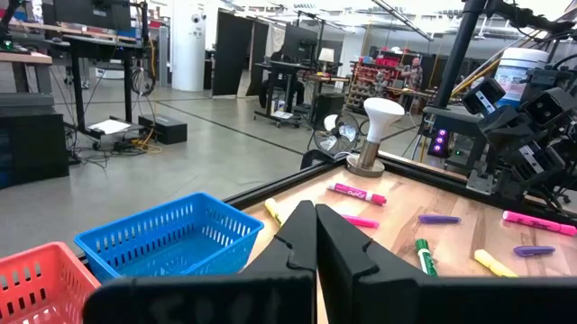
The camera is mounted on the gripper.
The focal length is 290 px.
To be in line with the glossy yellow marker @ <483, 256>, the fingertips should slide 21 cm to the right.
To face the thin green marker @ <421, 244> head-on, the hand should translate 14 cm to the right and 15 cm down.
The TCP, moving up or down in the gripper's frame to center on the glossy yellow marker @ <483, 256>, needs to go 16 cm down.
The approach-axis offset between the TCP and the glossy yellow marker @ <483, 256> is 18 cm.
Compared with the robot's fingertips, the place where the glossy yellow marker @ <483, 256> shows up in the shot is lower.
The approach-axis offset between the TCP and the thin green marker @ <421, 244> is 20 cm.
